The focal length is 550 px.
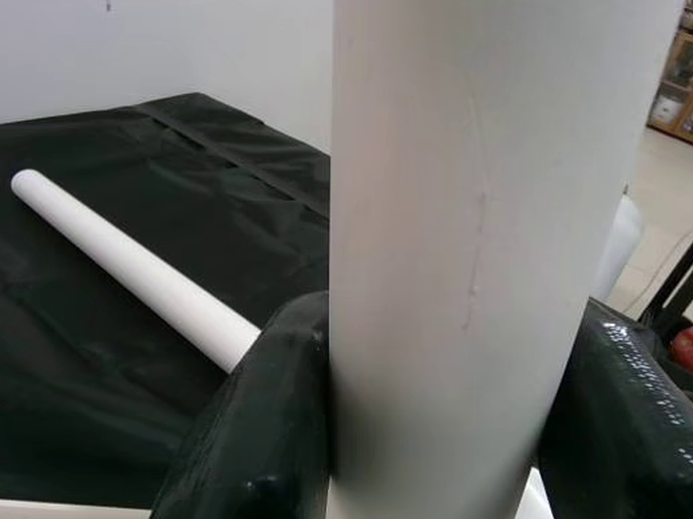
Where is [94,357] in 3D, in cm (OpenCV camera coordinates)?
(-15.2, 6.0, 33.7)

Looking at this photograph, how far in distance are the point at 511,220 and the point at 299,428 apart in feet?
0.11

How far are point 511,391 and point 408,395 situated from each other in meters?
0.01

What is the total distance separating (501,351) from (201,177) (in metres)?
0.51

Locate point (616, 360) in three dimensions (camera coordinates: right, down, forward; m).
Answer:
(0.034, 0.013, 0.066)

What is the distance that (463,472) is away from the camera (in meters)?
0.07

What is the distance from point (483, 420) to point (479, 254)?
22 millimetres

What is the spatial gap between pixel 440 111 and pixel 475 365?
0.093 feet

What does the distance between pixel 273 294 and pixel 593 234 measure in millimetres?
371

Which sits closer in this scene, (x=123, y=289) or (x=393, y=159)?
(x=393, y=159)

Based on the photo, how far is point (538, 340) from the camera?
2.40 inches

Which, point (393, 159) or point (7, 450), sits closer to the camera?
point (393, 159)

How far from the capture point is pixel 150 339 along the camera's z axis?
35.6 centimetres

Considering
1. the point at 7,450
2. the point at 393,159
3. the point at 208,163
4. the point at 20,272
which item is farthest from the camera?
the point at 208,163

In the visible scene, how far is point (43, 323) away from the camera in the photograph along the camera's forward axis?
0.35m

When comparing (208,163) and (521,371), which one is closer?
(521,371)

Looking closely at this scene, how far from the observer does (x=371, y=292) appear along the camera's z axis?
62mm

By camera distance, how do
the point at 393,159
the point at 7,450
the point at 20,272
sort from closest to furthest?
1. the point at 393,159
2. the point at 7,450
3. the point at 20,272

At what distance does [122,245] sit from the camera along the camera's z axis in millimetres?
387

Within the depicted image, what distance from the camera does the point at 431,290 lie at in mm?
58

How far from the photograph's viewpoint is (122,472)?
28.2 cm

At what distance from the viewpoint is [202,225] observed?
1.552ft

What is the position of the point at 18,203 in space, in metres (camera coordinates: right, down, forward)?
(-0.256, -0.043, 0.439)
